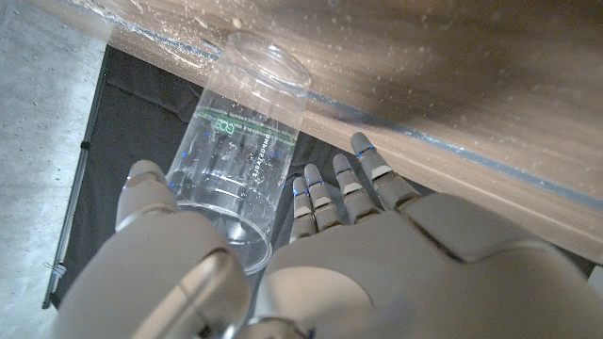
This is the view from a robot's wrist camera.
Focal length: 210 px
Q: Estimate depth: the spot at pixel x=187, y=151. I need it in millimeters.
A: Estimated at 117 millimeters.
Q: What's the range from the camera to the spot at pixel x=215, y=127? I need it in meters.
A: Approximately 0.115 meters.
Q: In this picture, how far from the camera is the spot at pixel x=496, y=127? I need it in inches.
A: The depth is 3.7 inches.
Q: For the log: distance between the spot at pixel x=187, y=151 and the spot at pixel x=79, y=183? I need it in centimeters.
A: Looks like 96.1 centimeters.
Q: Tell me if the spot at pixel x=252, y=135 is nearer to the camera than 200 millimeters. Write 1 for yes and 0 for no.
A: 1
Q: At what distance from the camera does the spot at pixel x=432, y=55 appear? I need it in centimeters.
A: The depth is 7.1 centimeters.
